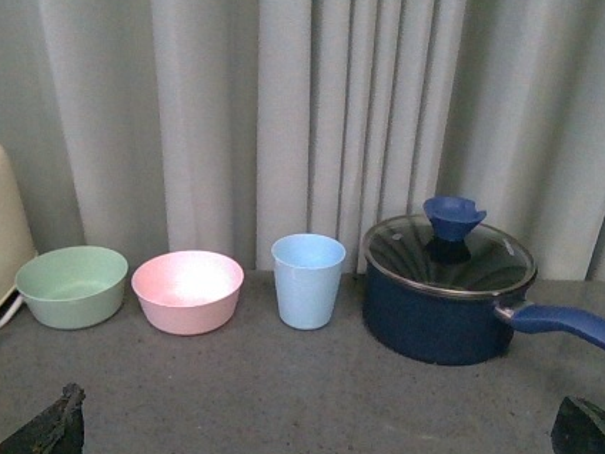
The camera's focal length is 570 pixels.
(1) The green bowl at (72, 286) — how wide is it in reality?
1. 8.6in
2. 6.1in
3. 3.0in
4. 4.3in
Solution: 4
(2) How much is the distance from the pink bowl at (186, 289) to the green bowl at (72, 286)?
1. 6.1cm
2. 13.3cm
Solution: 2
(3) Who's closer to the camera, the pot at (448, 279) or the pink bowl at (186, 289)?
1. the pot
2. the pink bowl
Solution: 1
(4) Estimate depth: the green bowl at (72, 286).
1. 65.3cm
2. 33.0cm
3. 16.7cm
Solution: 1
